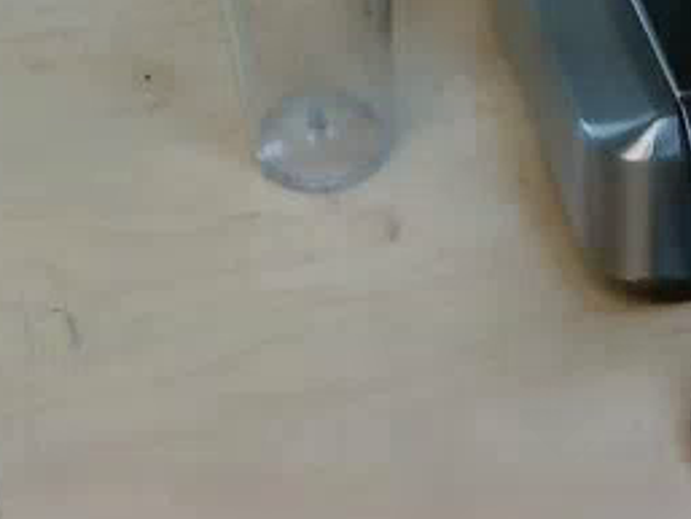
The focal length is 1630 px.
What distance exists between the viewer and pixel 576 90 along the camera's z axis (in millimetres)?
403

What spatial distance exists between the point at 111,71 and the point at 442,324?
0.14m

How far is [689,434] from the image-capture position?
0.39 meters

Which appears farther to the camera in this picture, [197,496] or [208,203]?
[208,203]

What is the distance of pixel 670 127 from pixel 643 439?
75 millimetres

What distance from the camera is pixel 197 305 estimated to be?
16.83 inches

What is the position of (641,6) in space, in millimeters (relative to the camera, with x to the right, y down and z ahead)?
(75, -64, 413)

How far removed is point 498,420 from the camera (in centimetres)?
39.7

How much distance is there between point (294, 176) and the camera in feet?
1.48

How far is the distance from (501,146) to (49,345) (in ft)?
0.45

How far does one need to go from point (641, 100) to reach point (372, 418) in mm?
101

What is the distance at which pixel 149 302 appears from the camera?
42.9 centimetres

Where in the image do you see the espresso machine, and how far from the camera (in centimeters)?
(563, 17), 41.9 centimeters

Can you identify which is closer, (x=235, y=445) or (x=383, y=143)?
(x=235, y=445)

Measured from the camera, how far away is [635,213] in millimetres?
395

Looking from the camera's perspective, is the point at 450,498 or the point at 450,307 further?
the point at 450,307

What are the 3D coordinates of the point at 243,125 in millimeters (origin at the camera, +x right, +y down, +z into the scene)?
(-30, -39, 473)

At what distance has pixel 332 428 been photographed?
1.306ft
